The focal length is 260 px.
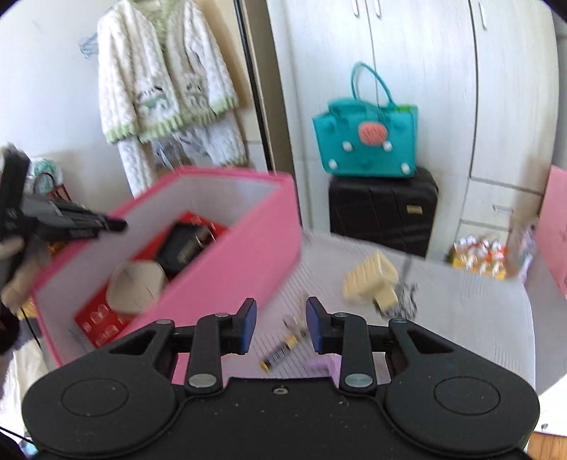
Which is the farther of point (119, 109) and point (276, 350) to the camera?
point (119, 109)

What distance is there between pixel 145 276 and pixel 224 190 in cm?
15.9

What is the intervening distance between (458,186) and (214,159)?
1096 mm

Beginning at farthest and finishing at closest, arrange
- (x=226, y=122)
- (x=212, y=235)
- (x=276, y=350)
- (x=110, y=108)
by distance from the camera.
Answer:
(x=226, y=122), (x=110, y=108), (x=212, y=235), (x=276, y=350)

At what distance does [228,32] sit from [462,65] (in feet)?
3.123

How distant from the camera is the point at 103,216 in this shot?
0.282m

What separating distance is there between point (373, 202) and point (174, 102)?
0.802m

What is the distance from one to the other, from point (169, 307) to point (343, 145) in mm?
719

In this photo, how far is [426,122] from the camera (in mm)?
726

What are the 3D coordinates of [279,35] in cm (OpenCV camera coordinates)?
(-0.2, -76.4, 73.6)

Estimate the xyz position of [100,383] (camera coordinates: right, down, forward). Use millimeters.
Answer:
(-44, 34, 47)

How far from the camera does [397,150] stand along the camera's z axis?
68.3cm

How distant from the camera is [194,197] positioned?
0.401m

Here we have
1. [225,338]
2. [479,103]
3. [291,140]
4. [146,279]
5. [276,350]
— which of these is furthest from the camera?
[291,140]

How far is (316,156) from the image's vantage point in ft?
3.310

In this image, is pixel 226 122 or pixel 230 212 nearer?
pixel 230 212

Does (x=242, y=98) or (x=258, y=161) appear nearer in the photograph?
(x=242, y=98)

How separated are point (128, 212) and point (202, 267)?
0.683ft

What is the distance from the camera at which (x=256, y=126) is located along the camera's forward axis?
3.791ft

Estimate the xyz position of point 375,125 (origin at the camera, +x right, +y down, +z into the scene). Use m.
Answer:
(0.266, -0.336, 0.647)

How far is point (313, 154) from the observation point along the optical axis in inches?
39.75

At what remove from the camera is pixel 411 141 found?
649mm

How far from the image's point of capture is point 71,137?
101.4 centimetres
